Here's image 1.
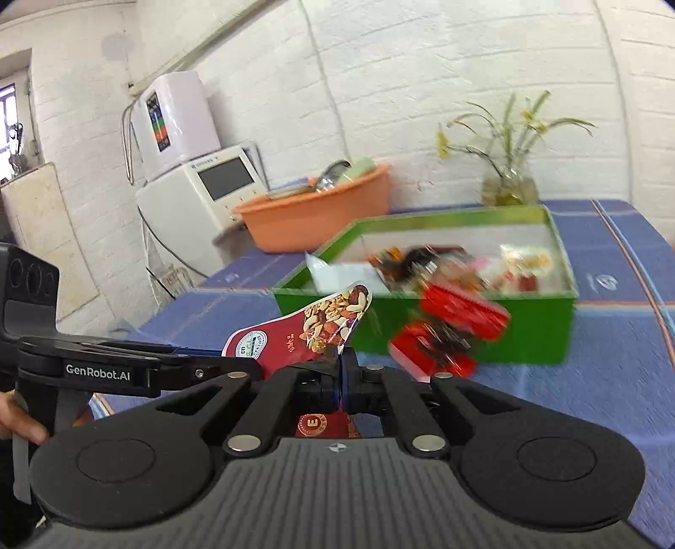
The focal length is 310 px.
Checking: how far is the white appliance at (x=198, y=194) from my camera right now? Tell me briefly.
73.5 cm or so.
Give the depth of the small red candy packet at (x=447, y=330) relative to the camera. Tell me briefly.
Close to 22.3 cm.
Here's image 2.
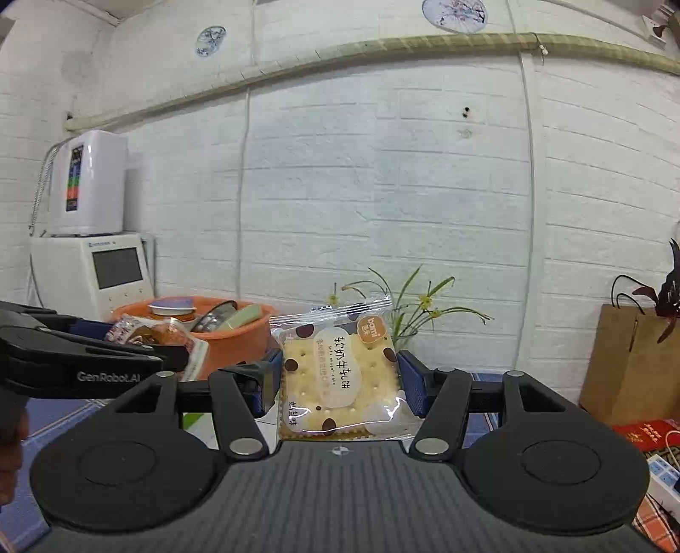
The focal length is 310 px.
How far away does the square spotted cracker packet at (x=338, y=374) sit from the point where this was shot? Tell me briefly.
Depth: 12.9 cm.
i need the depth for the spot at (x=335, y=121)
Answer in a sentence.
Its depth is about 64.8 cm.
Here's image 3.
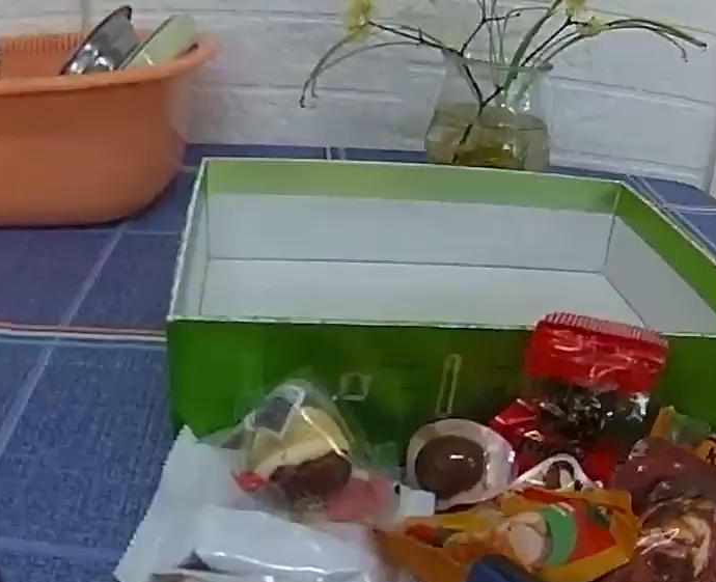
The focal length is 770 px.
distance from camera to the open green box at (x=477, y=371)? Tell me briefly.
Looks like 30.5 cm.
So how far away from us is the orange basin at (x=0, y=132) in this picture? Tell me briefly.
About 47.4 cm from the camera.
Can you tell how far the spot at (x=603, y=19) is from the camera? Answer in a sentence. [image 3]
It's 72.3 cm away.
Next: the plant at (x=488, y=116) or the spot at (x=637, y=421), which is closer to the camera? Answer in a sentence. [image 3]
The spot at (x=637, y=421) is closer to the camera.
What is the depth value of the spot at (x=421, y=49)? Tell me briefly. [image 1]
52.3 cm, roughly.
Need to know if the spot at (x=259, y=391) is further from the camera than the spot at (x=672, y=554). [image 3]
Yep
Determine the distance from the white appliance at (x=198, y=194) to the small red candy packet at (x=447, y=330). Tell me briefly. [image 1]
~71.9 cm
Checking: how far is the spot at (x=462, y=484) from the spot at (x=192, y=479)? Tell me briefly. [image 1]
4.6 cm
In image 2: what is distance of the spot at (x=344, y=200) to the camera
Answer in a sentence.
Its depth is about 66.5 cm.
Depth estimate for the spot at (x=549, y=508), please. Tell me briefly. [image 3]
Around 23.3 cm.
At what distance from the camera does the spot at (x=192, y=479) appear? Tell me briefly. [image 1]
Depth: 4.1 cm.
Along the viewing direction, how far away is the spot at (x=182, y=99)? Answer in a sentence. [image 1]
The depth is 70.5 cm.
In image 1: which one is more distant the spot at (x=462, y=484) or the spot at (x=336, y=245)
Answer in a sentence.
That would be the spot at (x=336, y=245).
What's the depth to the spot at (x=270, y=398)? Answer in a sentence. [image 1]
The spot at (x=270, y=398) sits about 7.8 cm away.
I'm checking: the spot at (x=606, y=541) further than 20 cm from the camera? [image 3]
Yep
